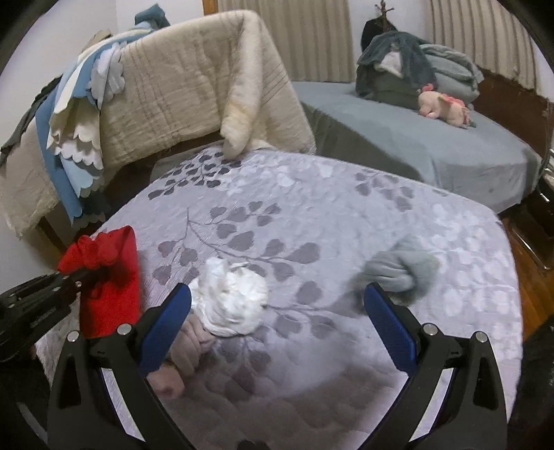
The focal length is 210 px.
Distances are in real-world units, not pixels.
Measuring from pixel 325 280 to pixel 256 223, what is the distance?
0.325ft

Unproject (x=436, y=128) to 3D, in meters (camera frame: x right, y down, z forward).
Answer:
(0.625, -0.391, 0.597)

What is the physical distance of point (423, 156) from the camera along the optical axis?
0.425m

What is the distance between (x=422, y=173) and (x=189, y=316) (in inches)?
20.35

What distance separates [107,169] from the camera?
14.68 inches

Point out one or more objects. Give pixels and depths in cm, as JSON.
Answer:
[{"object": "bed", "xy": [346, 215], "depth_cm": 22.5}, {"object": "white wad", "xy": [232, 301], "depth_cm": 12.7}]

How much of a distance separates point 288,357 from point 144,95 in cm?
47.7

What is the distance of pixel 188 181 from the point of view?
12.51 inches

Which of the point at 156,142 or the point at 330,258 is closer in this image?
the point at 330,258

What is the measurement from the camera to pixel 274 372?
0.119 metres

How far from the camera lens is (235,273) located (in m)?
0.142

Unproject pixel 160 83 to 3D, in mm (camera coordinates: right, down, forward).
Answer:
(-231, -279, 294)

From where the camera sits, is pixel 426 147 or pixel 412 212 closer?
pixel 412 212

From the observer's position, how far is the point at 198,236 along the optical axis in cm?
22.2

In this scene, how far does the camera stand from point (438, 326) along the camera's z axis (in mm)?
120

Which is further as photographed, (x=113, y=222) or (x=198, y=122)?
(x=198, y=122)

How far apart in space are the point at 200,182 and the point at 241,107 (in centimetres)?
13.7

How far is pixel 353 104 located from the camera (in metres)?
0.837
